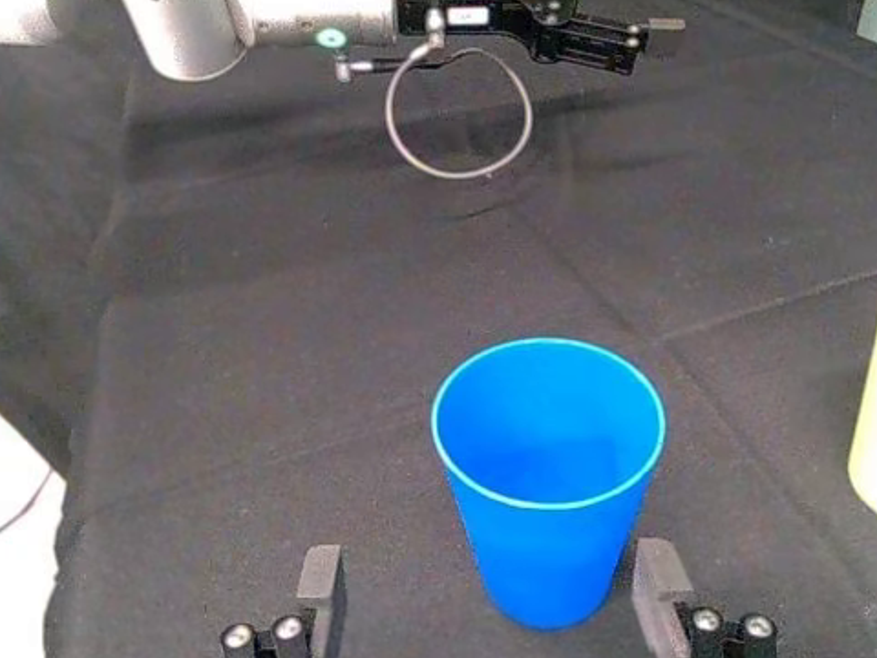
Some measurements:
Tell me if the blue cup would slide into a 9 centimeters opening without touching the sides.
yes
Work out how long the blue cup is. (in cm)
8.6 centimeters
